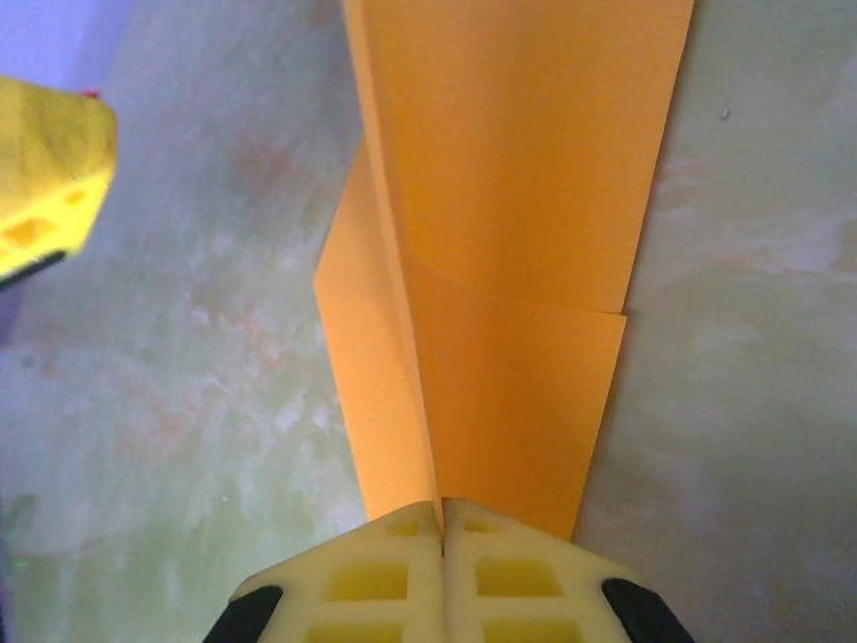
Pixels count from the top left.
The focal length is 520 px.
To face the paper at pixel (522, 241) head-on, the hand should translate two centimetres to the right and four centimetres up.
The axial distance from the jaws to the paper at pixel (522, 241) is four centimetres.
